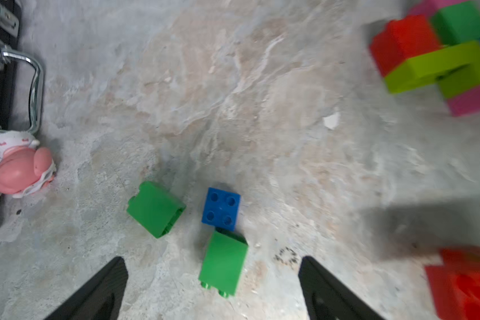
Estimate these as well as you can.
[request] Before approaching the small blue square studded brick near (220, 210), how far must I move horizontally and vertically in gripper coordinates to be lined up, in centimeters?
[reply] Right by 0.7cm / down by 3.7cm
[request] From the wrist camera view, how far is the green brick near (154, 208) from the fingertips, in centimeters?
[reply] 9.3cm
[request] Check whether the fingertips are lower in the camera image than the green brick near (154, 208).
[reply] Yes
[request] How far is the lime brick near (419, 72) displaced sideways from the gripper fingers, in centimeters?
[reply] Right by 19.2cm
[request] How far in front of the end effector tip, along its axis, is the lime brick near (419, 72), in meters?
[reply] 0.127m
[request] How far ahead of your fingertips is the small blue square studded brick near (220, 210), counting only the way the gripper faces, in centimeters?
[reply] 7.4cm
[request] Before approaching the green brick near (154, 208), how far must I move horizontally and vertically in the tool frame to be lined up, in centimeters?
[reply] Left by 5.2cm / down by 3.1cm
